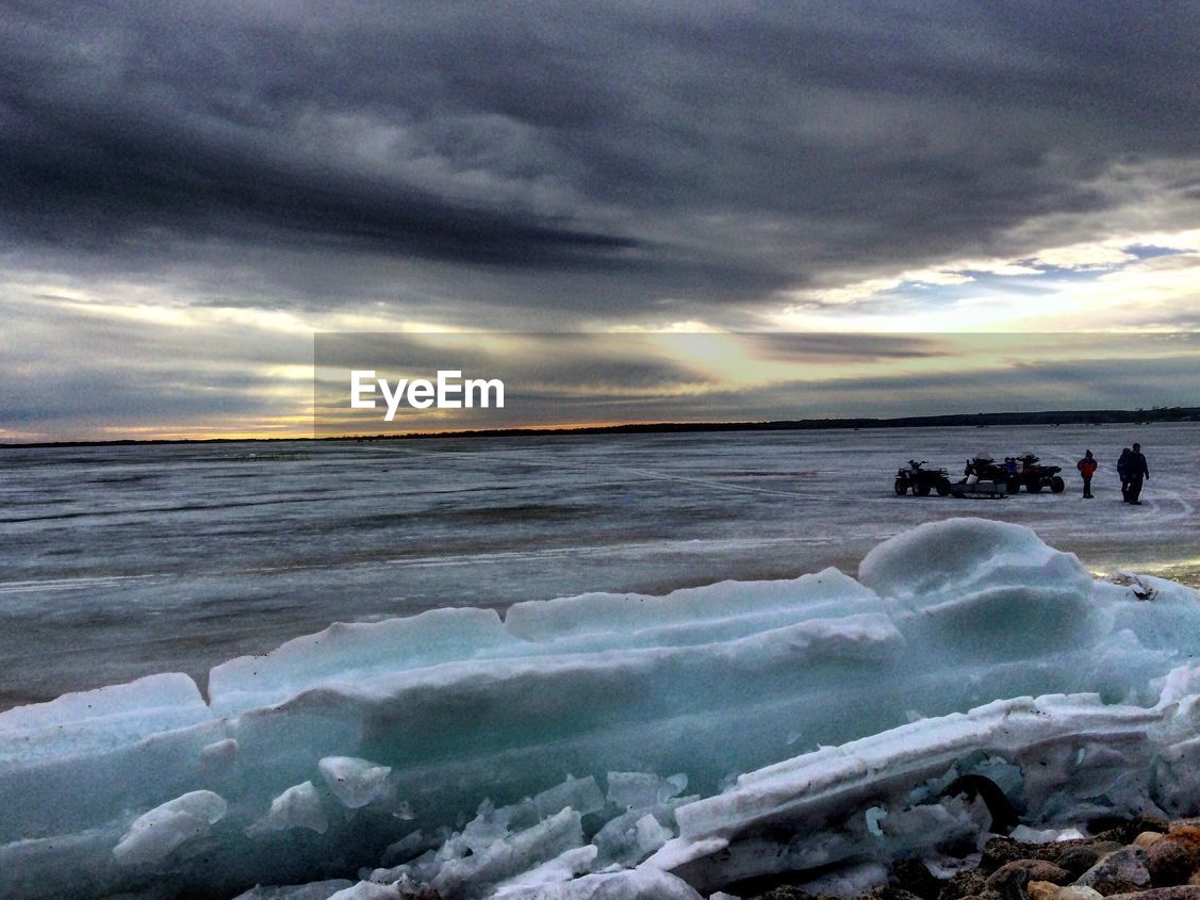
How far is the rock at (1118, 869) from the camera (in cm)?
301.8
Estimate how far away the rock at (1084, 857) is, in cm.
331.8
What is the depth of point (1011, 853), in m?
3.479
